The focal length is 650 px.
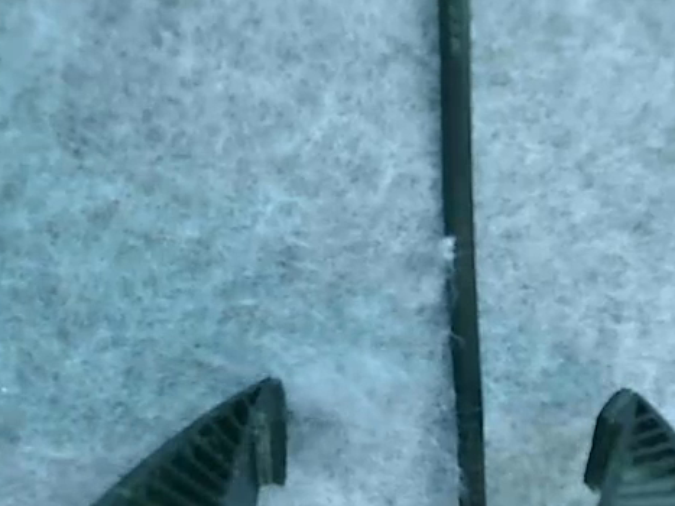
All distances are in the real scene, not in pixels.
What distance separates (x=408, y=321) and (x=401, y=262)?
0.011 meters

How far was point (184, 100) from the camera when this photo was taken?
11.5 cm

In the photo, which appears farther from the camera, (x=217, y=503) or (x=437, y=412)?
(x=437, y=412)

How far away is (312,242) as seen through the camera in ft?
0.385

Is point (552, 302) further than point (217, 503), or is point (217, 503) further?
point (552, 302)

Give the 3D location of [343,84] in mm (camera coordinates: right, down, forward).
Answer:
(1, -30, 115)

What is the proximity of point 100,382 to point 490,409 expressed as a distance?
0.072 m

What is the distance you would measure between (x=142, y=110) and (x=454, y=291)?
0.209ft

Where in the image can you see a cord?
[456,139]

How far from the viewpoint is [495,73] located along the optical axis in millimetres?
116

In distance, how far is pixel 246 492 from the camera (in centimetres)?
9.9

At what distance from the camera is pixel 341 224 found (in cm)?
11.7

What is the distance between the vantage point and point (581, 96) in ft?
0.384

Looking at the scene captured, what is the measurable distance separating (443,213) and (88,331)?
0.221 ft

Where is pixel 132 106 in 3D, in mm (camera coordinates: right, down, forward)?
(-36, -25, 115)

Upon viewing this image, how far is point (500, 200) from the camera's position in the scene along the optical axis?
11.8cm

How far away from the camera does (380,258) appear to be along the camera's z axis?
0.118 meters
